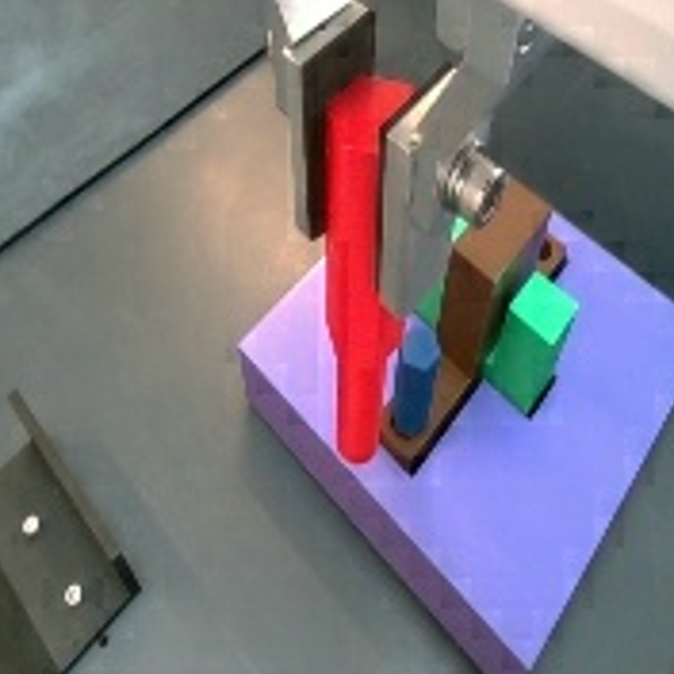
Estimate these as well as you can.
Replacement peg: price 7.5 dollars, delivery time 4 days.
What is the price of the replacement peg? The replacement peg costs 7.5 dollars.
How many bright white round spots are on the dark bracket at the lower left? two
Say whether point column 227, row 292 sits closer to the lens than point column 584, row 599 does. no
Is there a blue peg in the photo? yes
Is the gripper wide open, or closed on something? closed on something
